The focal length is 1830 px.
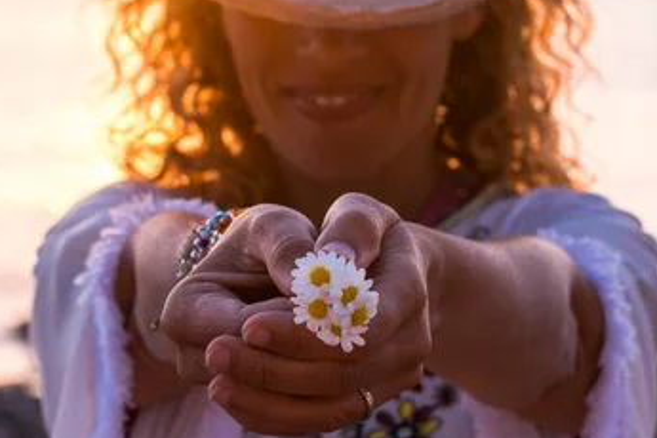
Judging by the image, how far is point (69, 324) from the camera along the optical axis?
258 centimetres

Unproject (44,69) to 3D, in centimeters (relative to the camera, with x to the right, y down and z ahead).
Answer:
(-531, -280, 3412)

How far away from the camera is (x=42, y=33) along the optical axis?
44480 millimetres

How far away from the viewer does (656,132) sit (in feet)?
71.4

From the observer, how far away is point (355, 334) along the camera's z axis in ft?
5.58

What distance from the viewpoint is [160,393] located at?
252 cm

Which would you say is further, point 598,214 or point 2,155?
point 2,155

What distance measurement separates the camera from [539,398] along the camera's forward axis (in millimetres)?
2491

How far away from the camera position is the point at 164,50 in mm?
3103

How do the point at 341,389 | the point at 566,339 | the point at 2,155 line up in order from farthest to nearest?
1. the point at 2,155
2. the point at 566,339
3. the point at 341,389

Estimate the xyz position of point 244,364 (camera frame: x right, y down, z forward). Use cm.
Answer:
(-8, 14, 170)

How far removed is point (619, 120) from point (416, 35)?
2053 centimetres

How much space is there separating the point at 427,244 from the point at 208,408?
0.61m

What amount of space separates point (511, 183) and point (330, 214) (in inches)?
45.6

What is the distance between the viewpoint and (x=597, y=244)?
8.40 feet

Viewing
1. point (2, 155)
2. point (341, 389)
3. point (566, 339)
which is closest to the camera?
point (341, 389)

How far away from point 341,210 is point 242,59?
0.90m

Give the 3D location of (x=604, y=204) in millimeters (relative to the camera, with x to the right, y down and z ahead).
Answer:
(417, -22, 2769)

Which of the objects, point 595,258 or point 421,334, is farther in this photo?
point 595,258

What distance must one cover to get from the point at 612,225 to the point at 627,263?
0.28ft

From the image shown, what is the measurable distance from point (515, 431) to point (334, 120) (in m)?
0.51

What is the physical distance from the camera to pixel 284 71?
2.63 meters

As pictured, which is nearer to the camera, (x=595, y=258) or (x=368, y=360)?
(x=368, y=360)
